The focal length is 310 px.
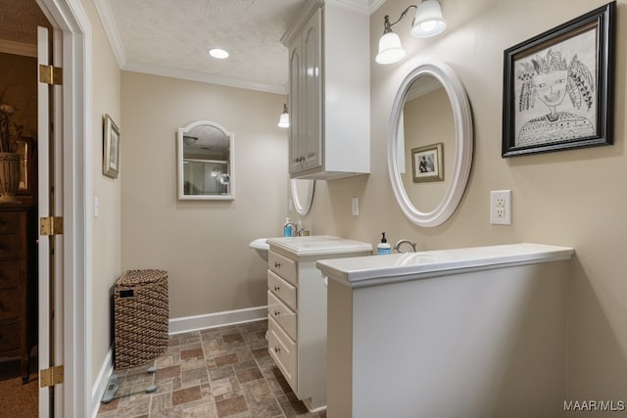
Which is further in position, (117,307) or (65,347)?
(117,307)

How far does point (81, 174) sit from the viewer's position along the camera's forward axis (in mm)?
1605

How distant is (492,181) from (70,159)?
2.00 metres

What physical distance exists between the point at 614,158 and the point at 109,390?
2829 mm

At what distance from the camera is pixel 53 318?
1.59m

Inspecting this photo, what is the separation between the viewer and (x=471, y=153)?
1.34 m

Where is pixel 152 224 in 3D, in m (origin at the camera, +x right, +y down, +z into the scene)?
(-1.51, 0.15, 2.88)

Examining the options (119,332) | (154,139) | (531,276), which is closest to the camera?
(531,276)

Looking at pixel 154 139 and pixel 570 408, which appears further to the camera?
pixel 154 139

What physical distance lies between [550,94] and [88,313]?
2.30 m

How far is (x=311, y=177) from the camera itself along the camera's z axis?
2309 millimetres

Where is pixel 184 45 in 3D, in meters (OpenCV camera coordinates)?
(-1.03, -1.31, 2.48)

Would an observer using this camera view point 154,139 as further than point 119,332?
Yes

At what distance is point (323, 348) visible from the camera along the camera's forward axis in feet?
6.04

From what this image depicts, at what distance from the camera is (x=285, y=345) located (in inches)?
76.2

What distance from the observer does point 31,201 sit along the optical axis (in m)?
2.33

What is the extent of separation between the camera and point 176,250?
9.75 ft

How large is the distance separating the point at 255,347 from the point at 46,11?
8.34 feet

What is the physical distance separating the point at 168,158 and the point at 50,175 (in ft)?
4.62

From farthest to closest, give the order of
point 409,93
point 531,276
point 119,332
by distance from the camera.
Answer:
point 119,332, point 409,93, point 531,276

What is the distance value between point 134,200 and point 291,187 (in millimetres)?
1489

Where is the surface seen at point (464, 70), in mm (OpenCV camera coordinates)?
(677, -618, 1380)

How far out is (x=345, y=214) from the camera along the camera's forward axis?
7.60 feet
